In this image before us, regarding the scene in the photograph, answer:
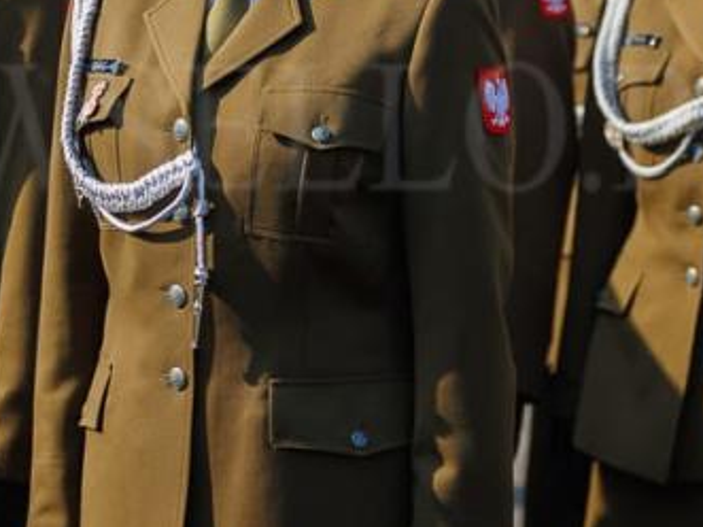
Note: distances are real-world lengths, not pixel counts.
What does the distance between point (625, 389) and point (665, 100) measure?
0.55 m

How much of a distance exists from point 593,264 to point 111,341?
9.63ft

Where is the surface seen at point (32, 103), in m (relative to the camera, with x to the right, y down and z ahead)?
(-0.50, -0.25, 8.46)

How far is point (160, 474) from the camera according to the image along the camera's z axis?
762 centimetres

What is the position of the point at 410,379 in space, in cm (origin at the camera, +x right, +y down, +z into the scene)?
(8, 16, 761)

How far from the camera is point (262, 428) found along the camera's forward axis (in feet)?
24.7

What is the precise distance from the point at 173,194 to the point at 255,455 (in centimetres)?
39

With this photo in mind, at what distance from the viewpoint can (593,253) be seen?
420 inches

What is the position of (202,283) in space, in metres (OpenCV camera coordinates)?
(-0.21, 0.03, 7.57)

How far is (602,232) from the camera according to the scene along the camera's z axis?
34.8 ft

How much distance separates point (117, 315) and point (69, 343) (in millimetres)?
148

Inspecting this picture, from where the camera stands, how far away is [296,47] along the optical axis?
7629 mm

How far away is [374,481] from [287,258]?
13.1 inches

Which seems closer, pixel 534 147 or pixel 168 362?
pixel 168 362

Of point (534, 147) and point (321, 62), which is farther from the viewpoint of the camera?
point (534, 147)

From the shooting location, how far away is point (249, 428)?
297 inches

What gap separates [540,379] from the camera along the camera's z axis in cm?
1124

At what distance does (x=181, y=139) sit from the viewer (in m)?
7.66

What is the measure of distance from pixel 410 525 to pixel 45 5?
58.3 inches

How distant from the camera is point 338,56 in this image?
7.56 metres

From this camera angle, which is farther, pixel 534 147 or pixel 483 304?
pixel 534 147
